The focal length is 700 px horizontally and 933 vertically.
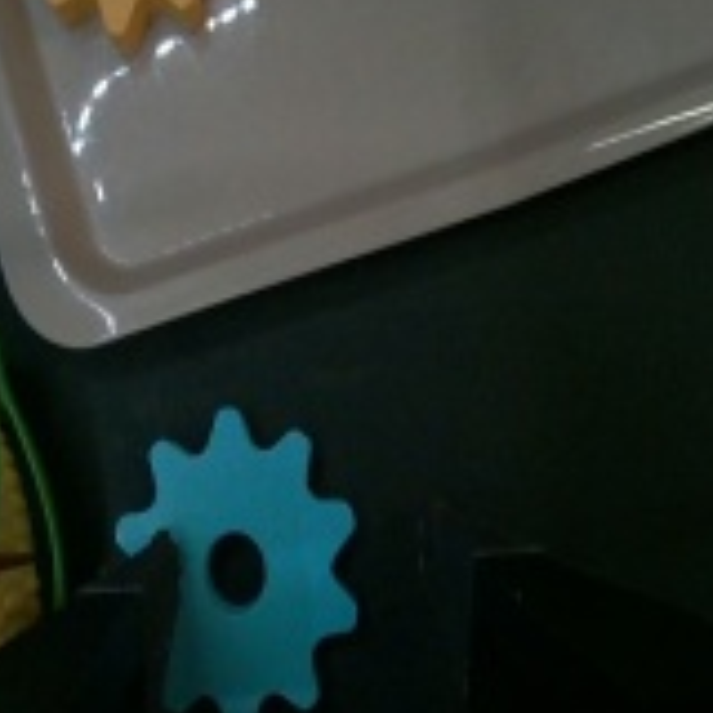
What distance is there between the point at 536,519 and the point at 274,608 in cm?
5.9

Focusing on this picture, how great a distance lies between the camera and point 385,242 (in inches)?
5.95

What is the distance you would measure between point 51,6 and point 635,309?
5.31 inches

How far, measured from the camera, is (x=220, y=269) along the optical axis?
149mm

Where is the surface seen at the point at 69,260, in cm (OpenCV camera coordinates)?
(-6.2, -1.6, 14.6)

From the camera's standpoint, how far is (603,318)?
0.516 feet

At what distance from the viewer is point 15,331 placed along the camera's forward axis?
0.151m

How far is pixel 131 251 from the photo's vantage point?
153 millimetres

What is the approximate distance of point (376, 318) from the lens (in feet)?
0.509

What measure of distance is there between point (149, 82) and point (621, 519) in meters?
0.126

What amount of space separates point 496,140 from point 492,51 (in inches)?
0.57

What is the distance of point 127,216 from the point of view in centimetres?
15.3

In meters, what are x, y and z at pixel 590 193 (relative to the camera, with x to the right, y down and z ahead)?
(0.050, -0.026, 0.159)

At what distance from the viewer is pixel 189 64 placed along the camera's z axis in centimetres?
15.5

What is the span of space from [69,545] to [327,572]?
58 mm

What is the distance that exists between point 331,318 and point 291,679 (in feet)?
0.194

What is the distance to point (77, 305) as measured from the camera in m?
0.145

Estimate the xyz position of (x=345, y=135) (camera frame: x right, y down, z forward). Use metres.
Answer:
(-0.003, -0.036, 0.156)
